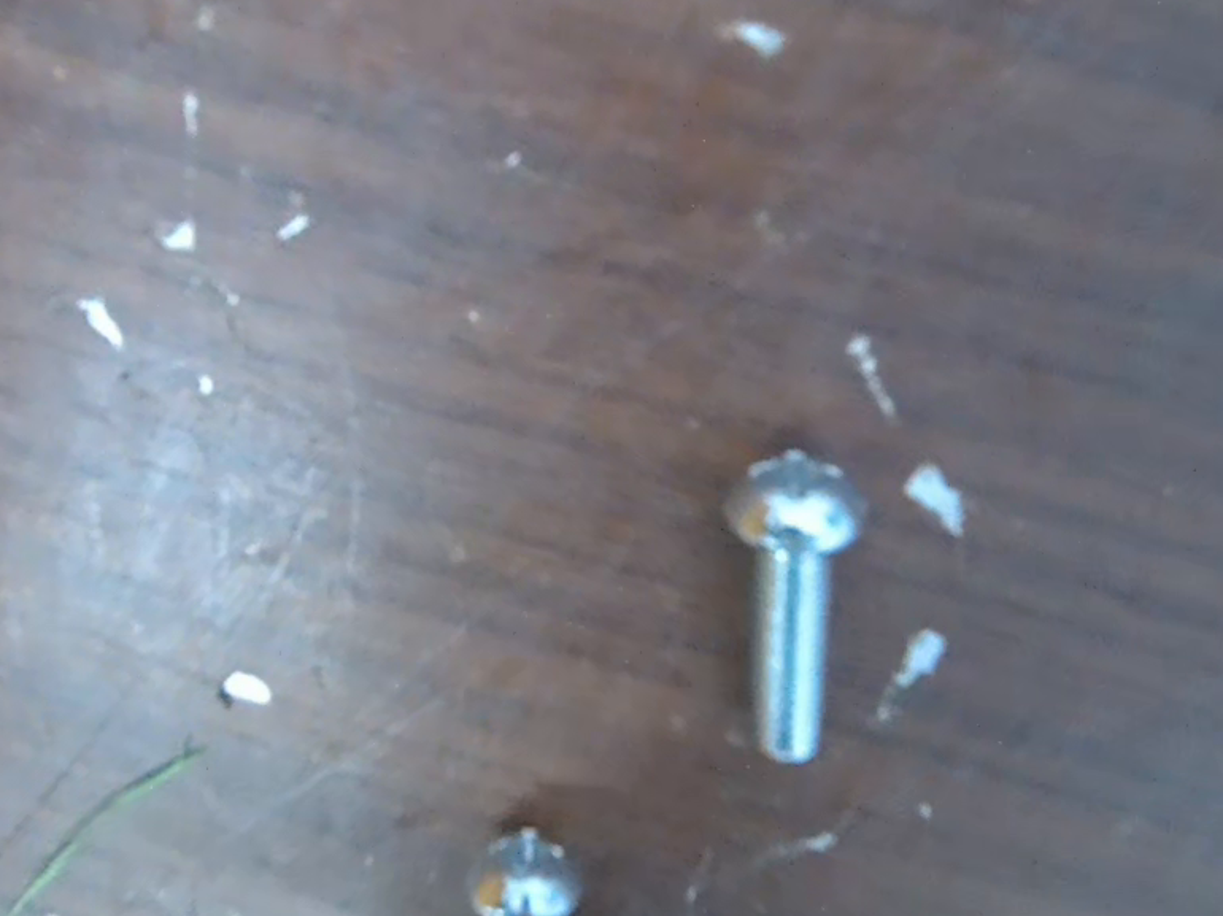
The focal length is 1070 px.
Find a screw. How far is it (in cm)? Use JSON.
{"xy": [793, 508], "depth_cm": 7.8}
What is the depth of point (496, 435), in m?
0.085
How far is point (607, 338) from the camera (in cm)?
8.1
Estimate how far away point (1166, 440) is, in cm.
7.9
